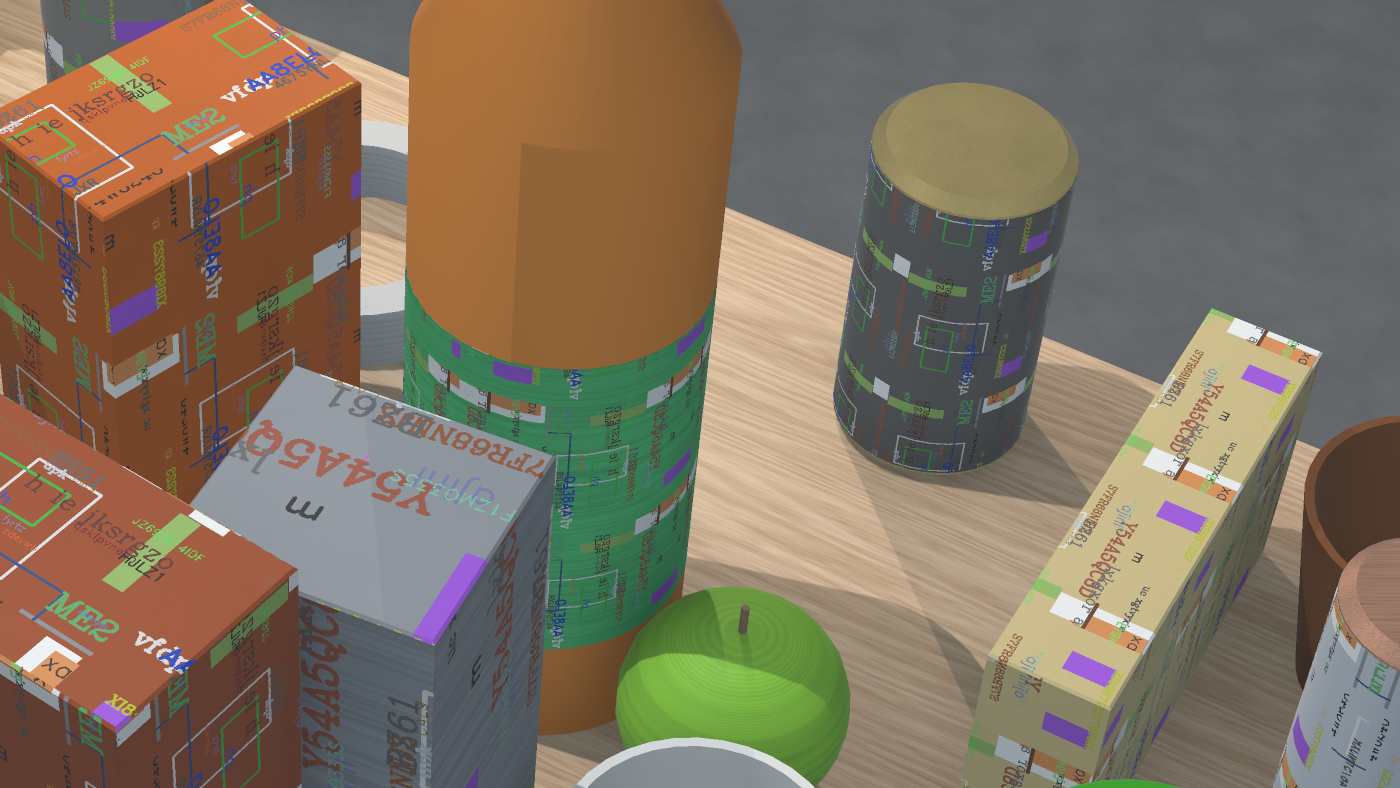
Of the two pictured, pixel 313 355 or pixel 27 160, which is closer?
pixel 27 160

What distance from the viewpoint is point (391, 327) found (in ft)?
3.452

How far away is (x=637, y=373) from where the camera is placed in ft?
2.799

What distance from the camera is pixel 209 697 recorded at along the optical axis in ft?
2.266

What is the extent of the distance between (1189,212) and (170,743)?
1859 mm

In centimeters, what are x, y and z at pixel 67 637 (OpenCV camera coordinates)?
(-13.8, 5.3, 67.8)

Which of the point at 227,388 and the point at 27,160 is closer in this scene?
the point at 27,160

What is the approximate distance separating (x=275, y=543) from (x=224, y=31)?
253 mm

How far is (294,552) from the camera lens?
73.0cm

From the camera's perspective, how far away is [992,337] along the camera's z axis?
0.999 m

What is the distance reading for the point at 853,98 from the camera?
99.63 inches

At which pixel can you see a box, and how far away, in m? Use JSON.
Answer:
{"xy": [180, 239], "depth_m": 0.899}

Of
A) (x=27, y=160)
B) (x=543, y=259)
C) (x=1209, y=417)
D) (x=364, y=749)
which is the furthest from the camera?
(x=1209, y=417)

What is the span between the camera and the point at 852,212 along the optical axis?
7.963ft

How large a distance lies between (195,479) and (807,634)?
20.3 centimetres

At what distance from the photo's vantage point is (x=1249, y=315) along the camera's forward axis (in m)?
2.377

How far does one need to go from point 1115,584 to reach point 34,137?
336 millimetres

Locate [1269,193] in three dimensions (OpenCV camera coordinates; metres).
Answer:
(0.456, -0.160, 2.485)
